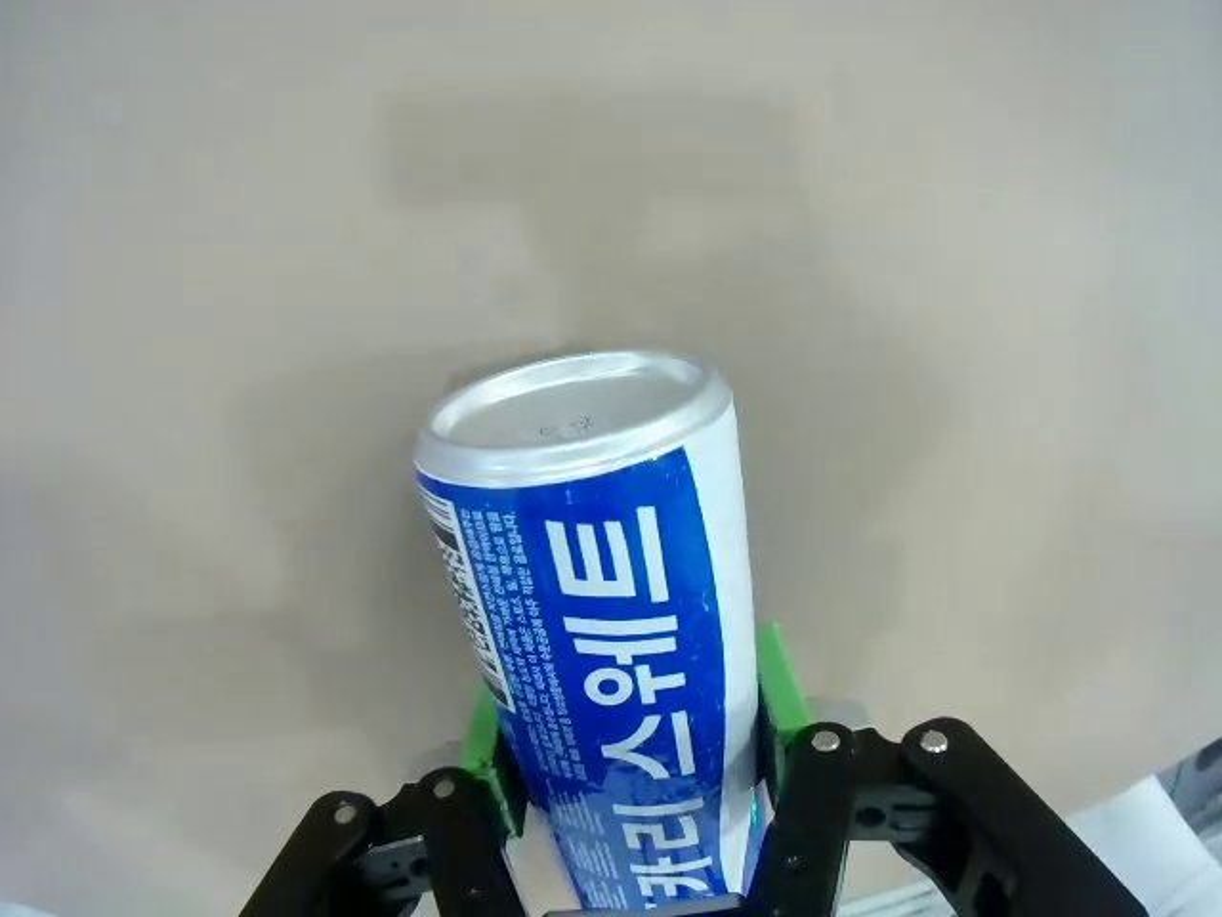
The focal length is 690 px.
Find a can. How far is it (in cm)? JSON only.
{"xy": [579, 476], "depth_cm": 9.2}
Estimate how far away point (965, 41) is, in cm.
12.2
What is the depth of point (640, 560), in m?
0.097
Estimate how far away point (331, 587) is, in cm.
14.9
